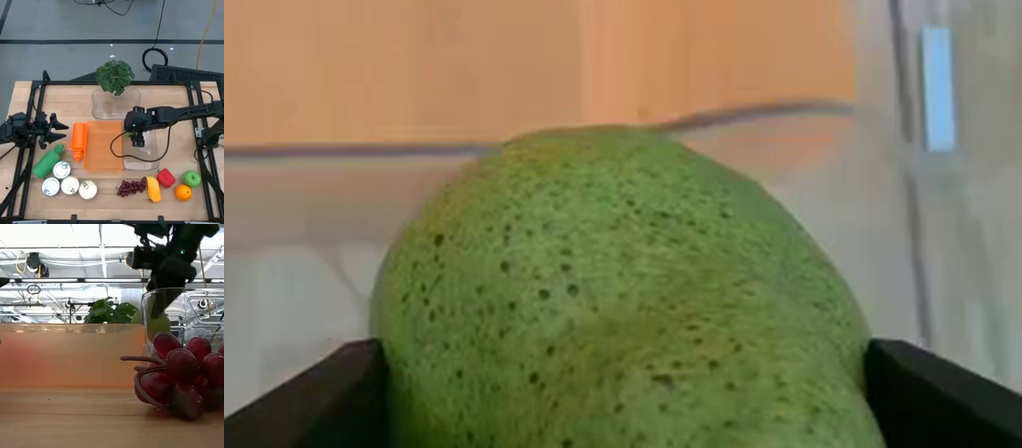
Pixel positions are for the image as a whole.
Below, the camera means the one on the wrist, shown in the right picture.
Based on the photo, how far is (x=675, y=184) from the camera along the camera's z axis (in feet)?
0.331

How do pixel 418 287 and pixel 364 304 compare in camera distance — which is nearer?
pixel 418 287

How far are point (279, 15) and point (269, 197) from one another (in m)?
0.049

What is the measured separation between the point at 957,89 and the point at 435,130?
16.2cm

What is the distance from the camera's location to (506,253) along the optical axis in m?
0.093

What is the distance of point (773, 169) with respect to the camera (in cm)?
24.1

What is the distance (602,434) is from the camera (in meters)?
0.078

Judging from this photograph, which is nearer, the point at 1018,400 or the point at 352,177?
the point at 1018,400

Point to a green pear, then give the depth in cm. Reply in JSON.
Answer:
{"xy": [641, 400], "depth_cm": 7.8}

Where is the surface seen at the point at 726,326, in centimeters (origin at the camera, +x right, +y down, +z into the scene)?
(1.1, 1.1, 8.5)

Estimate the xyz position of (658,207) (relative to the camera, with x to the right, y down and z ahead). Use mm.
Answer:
(4, -2, 97)

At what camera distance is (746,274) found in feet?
0.307

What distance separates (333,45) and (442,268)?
13.7 centimetres

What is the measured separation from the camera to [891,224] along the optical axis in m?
0.249

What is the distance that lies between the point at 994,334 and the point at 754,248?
0.189 m

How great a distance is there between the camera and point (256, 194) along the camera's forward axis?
0.200 m

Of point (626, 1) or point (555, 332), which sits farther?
point (626, 1)

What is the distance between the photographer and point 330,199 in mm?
205
